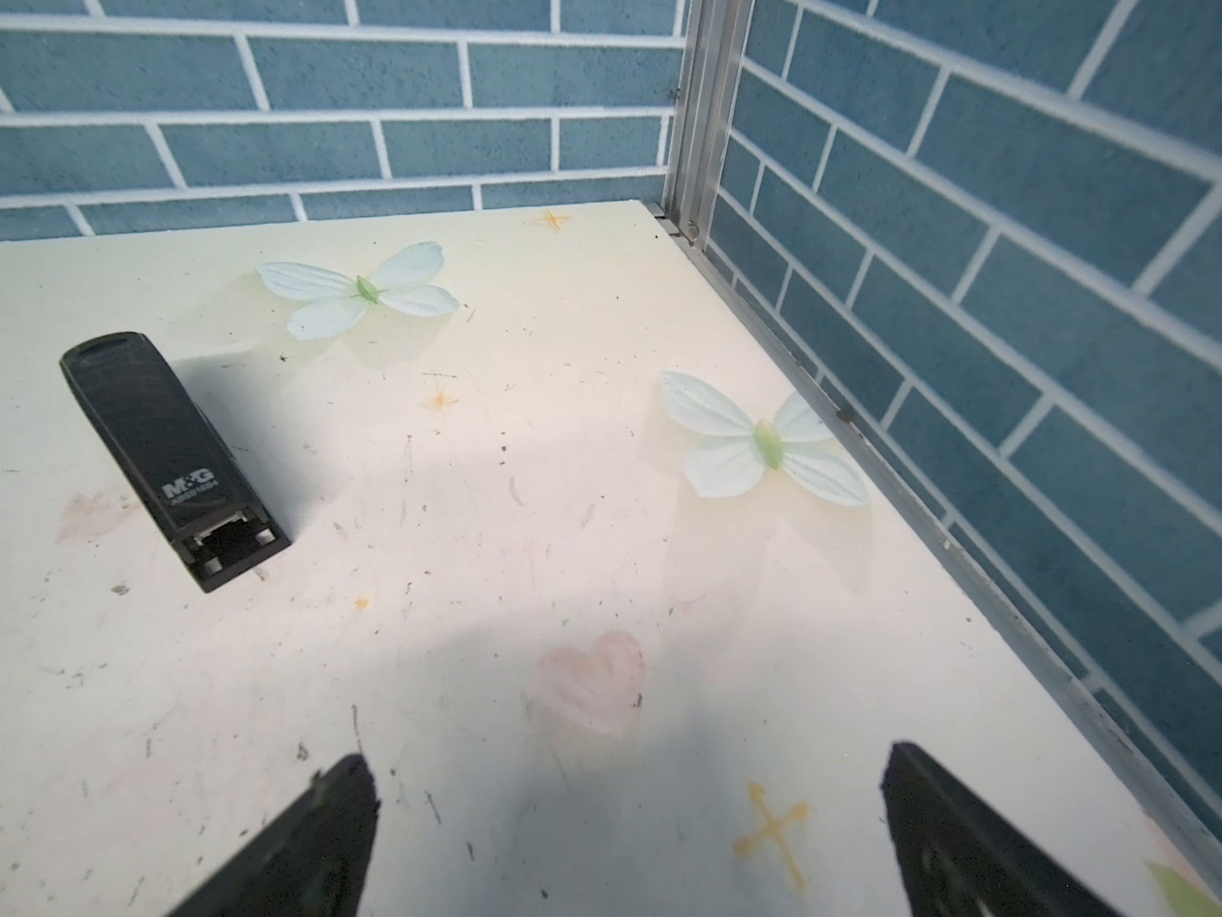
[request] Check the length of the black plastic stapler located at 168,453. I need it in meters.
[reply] approximately 0.102 m
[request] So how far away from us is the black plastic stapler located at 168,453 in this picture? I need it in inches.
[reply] approximately 6.9 in
